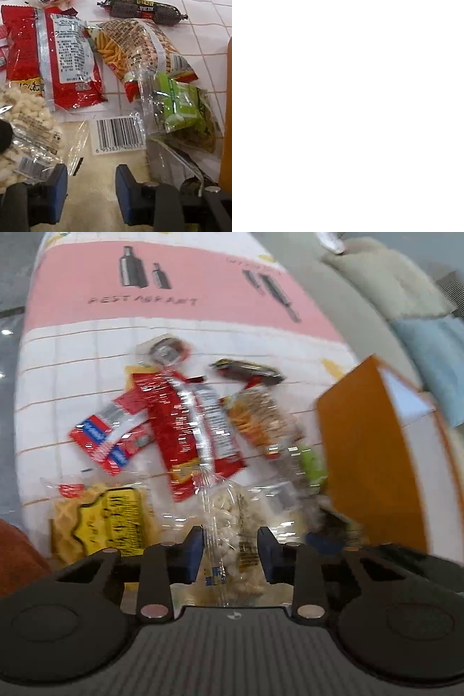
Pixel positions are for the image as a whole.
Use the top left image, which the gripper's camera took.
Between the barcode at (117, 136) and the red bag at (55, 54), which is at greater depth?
the red bag

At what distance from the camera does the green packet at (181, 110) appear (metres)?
about 0.195 metres

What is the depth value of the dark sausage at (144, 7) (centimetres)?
about 29.1 centimetres

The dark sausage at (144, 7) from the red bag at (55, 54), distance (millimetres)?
about 121 millimetres

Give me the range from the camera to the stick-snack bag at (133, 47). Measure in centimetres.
about 24.0 centimetres

